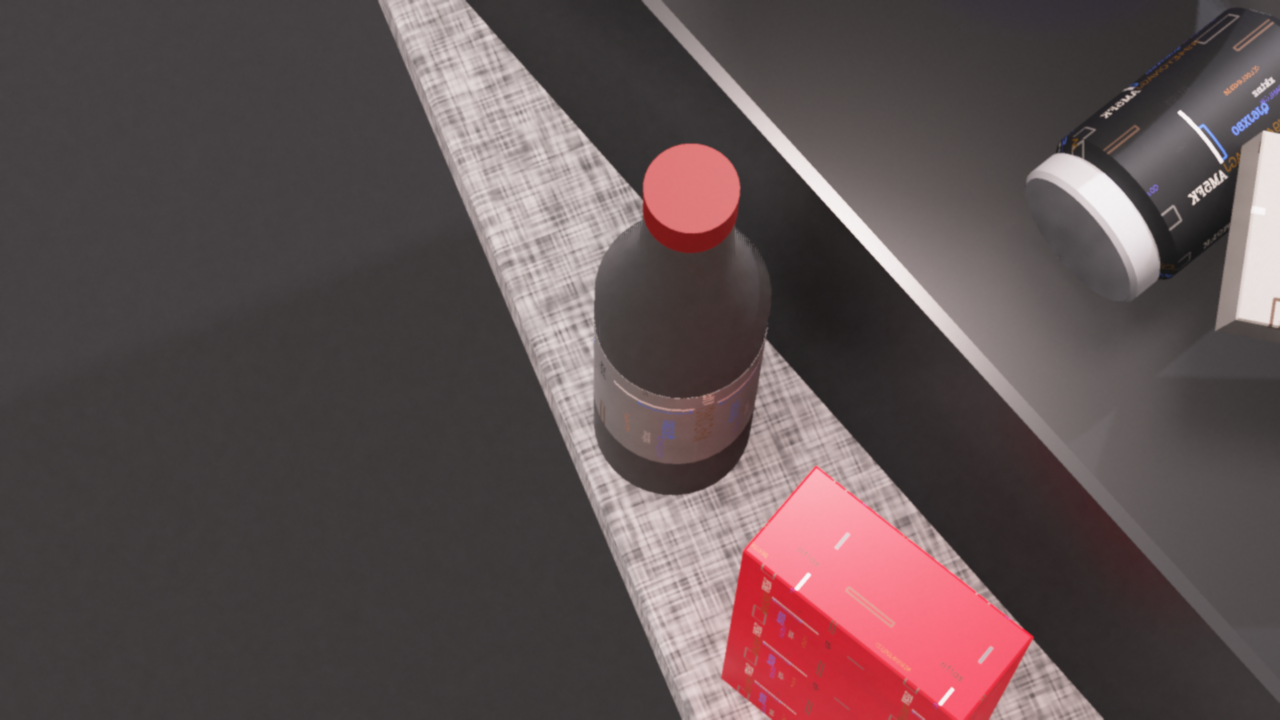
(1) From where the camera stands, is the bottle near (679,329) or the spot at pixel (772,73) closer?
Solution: The bottle near (679,329).
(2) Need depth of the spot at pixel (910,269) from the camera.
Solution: 1.2 m.
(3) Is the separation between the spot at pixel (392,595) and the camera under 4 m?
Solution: Yep.
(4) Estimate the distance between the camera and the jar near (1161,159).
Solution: 1.2 m.
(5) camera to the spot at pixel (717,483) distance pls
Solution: 1.2 m.
